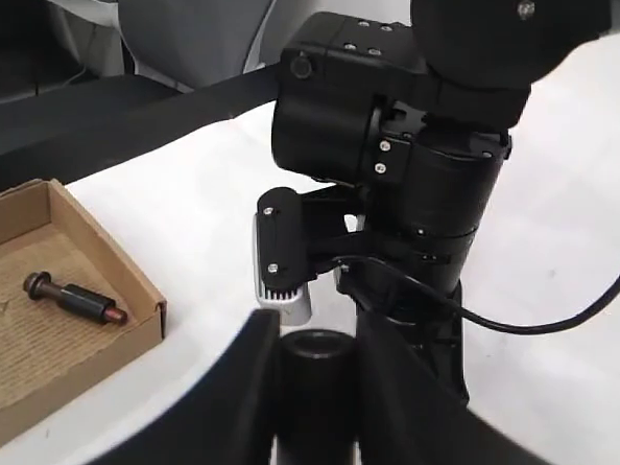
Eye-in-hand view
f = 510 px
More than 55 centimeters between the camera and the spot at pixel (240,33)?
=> yes
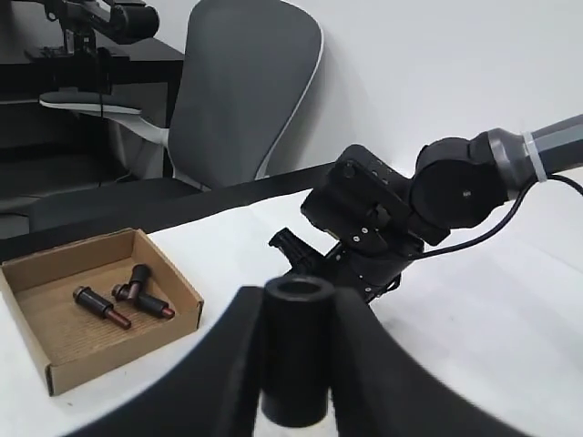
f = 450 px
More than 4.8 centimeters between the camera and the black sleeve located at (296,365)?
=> yes
